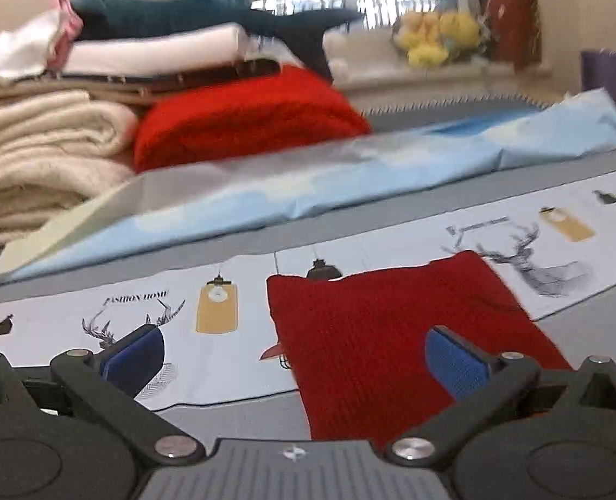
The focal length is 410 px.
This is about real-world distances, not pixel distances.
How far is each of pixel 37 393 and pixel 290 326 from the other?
0.357 m

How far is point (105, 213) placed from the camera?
2.647 feet

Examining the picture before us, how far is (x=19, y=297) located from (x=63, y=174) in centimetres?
30.9

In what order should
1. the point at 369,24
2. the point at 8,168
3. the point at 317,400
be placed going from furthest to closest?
1. the point at 369,24
2. the point at 8,168
3. the point at 317,400

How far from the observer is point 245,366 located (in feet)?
1.567

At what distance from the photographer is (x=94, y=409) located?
0.224 ft

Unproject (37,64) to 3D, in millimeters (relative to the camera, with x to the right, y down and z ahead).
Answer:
(-685, -465, 784)

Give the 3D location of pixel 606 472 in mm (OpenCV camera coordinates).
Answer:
(50, 38, 46)

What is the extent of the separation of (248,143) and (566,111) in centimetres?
86.3

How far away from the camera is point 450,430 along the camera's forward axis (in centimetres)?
6.7

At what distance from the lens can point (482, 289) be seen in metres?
0.401

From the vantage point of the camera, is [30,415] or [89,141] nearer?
[30,415]

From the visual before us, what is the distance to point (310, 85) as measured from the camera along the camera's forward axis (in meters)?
0.925

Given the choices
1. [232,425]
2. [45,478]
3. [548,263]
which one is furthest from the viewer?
[548,263]

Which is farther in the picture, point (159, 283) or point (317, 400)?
point (159, 283)

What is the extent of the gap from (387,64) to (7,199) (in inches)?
52.42

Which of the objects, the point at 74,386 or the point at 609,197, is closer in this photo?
the point at 74,386

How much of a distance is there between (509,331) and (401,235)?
1.165 ft

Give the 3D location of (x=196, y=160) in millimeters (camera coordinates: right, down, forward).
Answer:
(-250, -201, 877)

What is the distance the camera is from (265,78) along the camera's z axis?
92.1 centimetres

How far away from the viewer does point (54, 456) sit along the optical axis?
0.168 feet

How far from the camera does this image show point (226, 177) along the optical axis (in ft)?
2.960

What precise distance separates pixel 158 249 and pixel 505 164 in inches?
30.39
